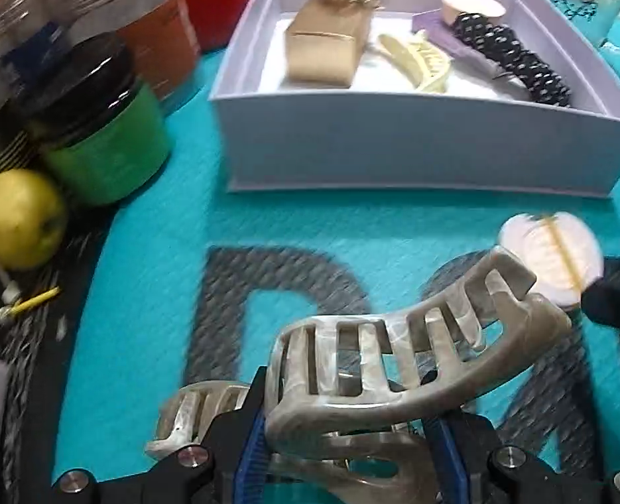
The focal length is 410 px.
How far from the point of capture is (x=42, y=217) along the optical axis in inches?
7.04

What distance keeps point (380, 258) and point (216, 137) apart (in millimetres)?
126

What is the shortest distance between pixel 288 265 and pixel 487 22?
0.715 feet

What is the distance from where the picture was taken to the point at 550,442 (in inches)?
5.10

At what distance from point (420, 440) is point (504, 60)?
9.60 inches

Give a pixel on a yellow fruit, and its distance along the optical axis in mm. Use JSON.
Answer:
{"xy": [16, 216], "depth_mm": 167}

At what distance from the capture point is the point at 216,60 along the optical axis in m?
0.29

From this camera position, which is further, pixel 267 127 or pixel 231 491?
pixel 267 127

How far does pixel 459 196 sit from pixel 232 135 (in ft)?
0.38

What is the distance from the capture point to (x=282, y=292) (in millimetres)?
176

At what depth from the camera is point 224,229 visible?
0.20 m

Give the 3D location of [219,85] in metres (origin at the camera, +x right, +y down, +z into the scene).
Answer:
(-0.041, -0.075, 0.169)

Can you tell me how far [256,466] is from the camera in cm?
8.3

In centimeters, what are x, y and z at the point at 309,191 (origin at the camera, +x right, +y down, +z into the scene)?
(-0.1, -3.1, 20.6)

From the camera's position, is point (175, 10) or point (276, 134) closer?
point (276, 134)

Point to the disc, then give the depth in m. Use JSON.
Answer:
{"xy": [552, 256], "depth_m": 0.162}

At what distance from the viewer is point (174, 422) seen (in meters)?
0.12

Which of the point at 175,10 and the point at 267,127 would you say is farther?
the point at 175,10

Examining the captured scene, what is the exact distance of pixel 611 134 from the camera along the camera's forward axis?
15.7 cm
